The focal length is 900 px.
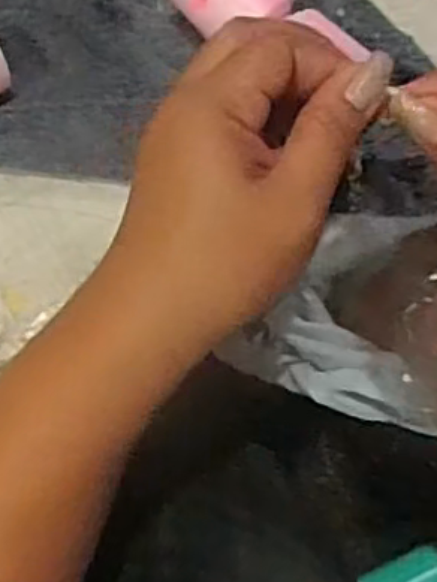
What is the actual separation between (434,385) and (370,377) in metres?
0.03

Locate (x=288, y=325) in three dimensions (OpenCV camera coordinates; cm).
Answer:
(3.1, 1.6, 42.0)

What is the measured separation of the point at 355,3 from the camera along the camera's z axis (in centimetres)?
38.9

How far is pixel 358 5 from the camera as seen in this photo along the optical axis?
389mm

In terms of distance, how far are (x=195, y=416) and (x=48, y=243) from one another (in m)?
0.18

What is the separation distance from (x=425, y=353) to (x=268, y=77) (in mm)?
223

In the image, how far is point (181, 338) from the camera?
0.28m

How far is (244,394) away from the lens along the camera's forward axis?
501mm

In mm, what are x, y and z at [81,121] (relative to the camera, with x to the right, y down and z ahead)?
(-54, -66, 347)

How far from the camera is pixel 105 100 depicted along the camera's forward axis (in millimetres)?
349

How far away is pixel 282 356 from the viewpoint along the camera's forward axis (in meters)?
0.43

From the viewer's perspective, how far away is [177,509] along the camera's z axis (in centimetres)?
48.7

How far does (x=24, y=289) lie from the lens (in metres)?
0.34

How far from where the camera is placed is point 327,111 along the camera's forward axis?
285mm

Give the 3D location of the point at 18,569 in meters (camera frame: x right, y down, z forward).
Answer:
(-0.064, 0.088, 0.283)
